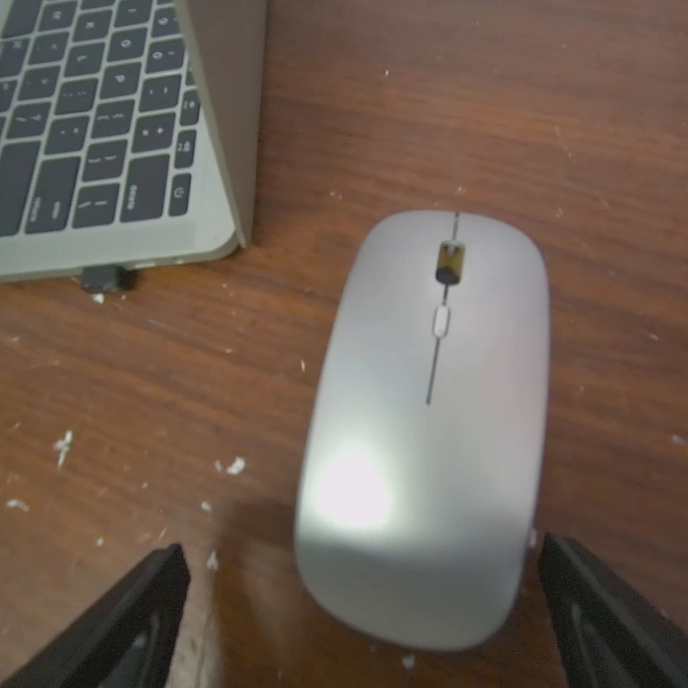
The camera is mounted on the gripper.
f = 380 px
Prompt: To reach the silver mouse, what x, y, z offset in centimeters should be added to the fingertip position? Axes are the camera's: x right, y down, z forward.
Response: (1.8, -3.3, -0.4)

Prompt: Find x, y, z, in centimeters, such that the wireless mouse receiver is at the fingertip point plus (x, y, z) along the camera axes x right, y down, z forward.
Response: (-8.6, -7.3, 4.0)

